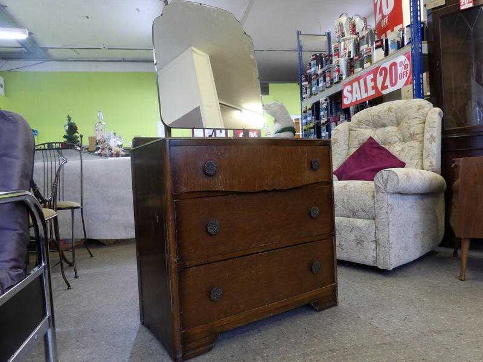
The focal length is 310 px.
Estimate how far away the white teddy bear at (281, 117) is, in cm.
167.4
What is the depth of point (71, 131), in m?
3.422
